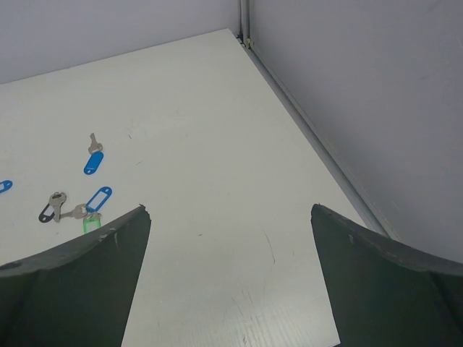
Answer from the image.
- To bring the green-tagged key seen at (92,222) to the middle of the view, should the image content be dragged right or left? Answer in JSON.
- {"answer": "right"}
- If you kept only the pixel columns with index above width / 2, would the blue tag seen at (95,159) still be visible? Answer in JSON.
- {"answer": "no"}
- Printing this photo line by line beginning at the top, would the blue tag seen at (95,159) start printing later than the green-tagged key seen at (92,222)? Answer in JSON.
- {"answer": "no"}
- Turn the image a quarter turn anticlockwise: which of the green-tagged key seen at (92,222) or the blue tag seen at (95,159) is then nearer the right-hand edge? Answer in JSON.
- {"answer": "the green-tagged key"}
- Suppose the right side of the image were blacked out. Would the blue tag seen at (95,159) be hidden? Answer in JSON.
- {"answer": "no"}
